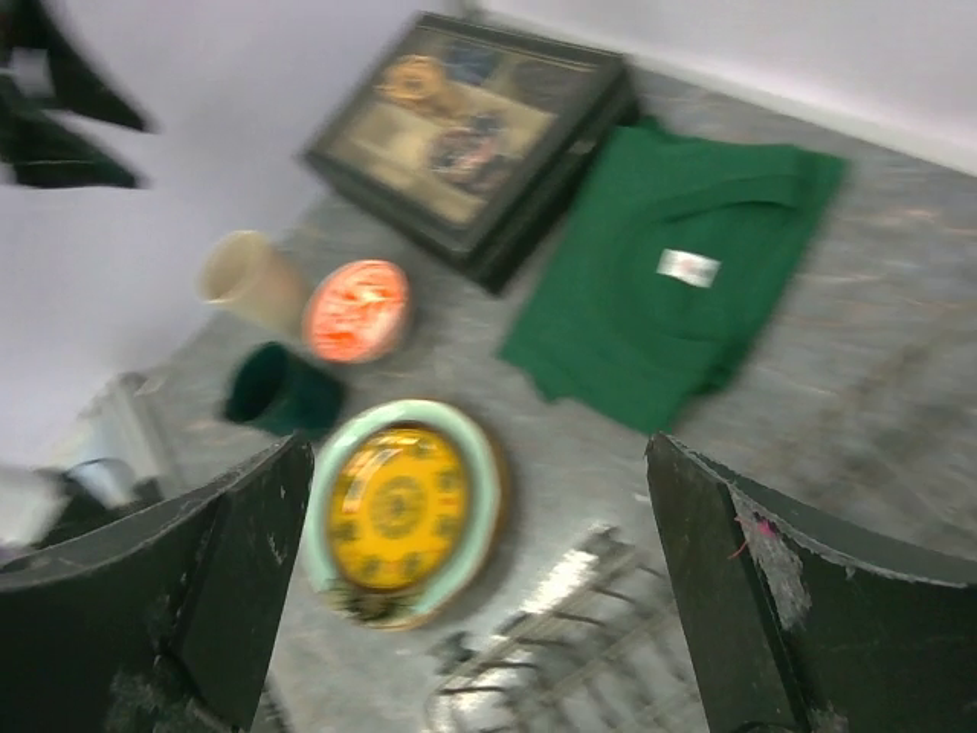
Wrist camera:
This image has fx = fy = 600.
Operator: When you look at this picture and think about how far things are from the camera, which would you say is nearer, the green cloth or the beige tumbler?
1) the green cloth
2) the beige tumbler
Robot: 1) the green cloth
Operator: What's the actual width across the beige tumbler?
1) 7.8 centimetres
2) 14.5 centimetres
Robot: 1) 7.8 centimetres
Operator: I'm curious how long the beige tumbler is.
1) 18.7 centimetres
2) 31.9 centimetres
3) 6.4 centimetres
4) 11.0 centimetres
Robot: 4) 11.0 centimetres
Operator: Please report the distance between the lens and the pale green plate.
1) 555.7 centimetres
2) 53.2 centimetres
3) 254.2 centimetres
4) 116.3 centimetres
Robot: 2) 53.2 centimetres
